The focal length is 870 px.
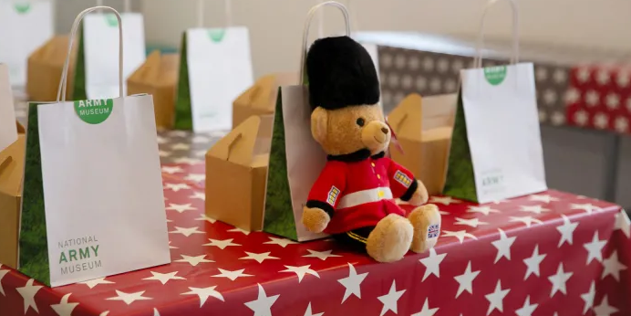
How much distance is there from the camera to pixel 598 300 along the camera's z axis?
1.57m

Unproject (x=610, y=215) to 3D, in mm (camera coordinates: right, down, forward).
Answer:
(528, 104, 1561)

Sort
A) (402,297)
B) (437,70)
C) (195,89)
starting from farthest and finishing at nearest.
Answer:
(437,70) → (195,89) → (402,297)

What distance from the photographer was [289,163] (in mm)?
1325

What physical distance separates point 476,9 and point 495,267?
2353mm

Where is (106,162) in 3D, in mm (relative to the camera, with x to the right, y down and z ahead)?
(-272, 5, 1130)

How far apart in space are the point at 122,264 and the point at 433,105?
79 cm

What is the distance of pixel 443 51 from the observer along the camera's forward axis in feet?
9.74

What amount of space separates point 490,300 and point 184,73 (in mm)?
1060

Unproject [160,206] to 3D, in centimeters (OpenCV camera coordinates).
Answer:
(-21, 7, 118)

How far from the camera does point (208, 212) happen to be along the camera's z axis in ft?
4.73

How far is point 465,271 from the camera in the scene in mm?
1344

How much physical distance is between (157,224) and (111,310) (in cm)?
20

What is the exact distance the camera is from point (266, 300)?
1103mm

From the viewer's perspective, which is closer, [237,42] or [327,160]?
[327,160]

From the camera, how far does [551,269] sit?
1.48m

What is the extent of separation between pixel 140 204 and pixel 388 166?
1.32ft

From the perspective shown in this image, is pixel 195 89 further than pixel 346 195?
Yes

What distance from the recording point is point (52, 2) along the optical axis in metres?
4.30

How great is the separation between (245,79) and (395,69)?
39.3 inches

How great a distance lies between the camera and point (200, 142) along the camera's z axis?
205cm

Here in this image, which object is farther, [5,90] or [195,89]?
[195,89]

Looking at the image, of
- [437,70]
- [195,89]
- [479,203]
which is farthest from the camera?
[437,70]
